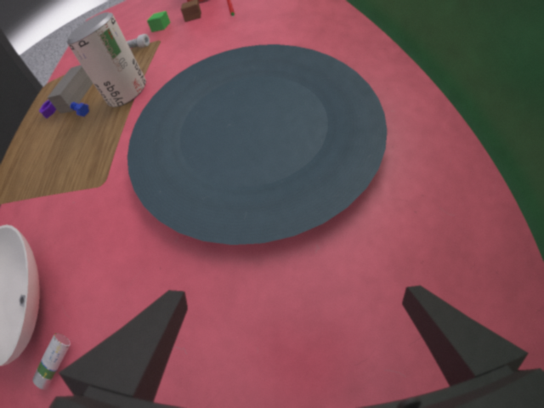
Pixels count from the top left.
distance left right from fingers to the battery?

left: 21.3 cm

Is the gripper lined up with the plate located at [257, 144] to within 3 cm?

no

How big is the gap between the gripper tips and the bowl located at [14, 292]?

34.3 cm

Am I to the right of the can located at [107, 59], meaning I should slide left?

yes

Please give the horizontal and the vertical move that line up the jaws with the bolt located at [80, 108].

left: 28.8 cm; up: 10.4 cm

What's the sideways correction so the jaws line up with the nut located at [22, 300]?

left: 28.7 cm

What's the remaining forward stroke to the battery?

3.8 cm

